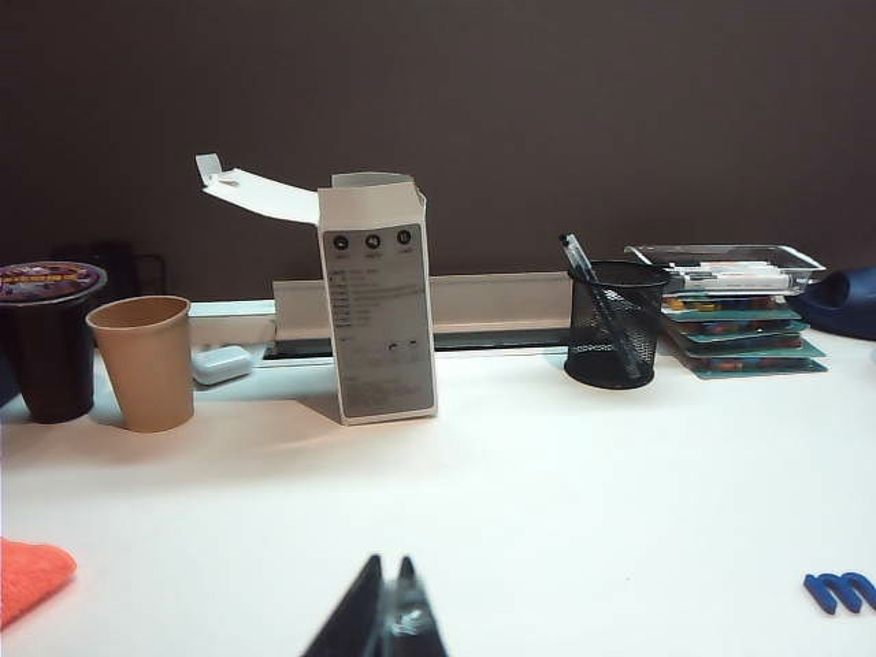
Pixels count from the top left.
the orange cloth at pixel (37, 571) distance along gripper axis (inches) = 6.3
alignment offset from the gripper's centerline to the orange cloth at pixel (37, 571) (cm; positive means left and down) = (+21.2, +19.3)
